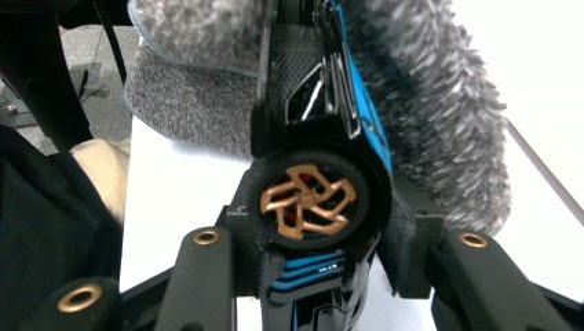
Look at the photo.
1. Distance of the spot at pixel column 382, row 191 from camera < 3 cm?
No
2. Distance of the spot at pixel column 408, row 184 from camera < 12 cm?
Yes
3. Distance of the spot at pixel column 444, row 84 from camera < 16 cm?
Yes
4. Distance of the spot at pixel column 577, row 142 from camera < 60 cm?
Yes
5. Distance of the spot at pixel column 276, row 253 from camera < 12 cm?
Yes
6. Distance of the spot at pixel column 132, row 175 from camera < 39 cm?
Yes
